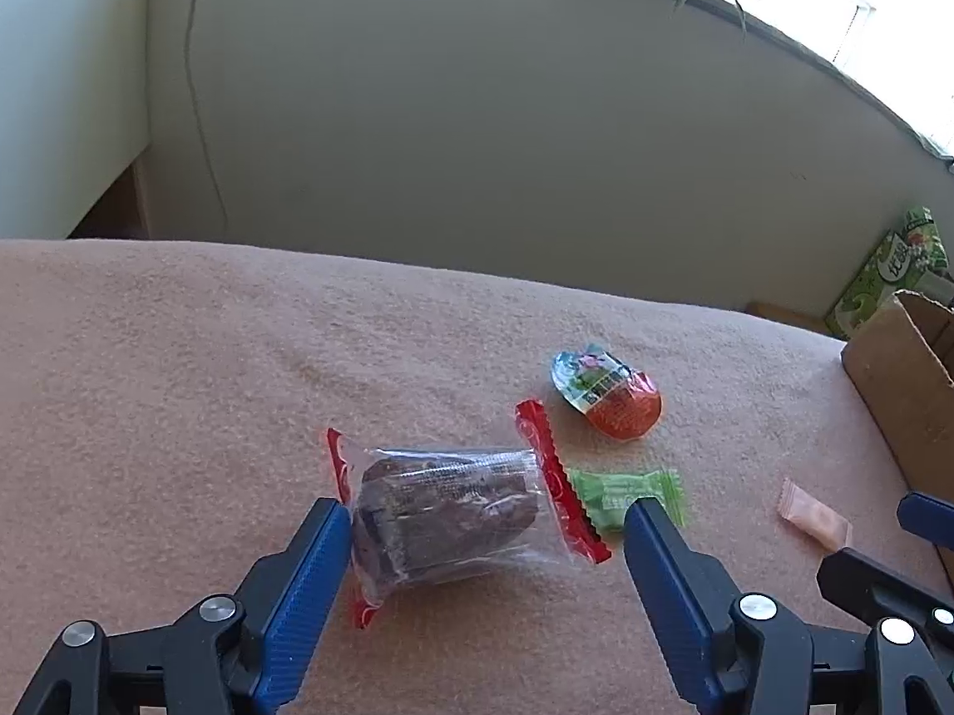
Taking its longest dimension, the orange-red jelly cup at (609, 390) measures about 0.048 m.
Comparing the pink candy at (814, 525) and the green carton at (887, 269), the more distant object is the green carton.
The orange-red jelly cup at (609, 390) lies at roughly 0.190 m from the camera.
